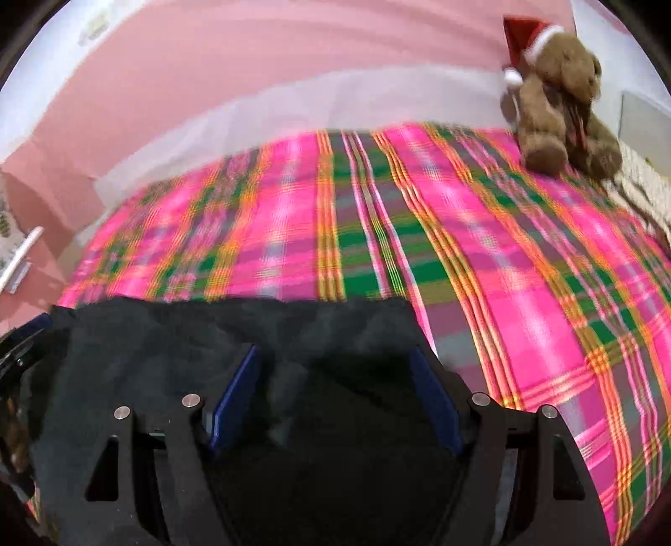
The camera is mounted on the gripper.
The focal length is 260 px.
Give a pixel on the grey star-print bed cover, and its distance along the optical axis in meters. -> Grey star-print bed cover not found.
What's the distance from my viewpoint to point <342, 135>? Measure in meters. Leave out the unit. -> 0.571
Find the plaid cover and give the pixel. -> <461, 252>
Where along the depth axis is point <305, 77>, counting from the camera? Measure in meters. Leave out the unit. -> 0.479
